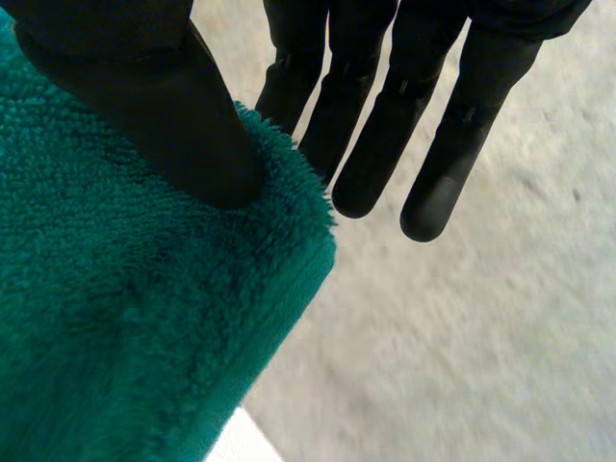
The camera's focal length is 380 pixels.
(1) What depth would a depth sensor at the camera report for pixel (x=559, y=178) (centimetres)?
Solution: Around 53.0 centimeters.
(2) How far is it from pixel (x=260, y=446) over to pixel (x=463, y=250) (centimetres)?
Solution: ~43.4 centimeters
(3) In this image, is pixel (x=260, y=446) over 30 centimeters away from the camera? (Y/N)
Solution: Y
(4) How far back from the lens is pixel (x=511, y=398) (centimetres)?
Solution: Around 52.8 centimeters.
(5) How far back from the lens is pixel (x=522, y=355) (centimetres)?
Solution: Estimated at 52.8 centimeters.
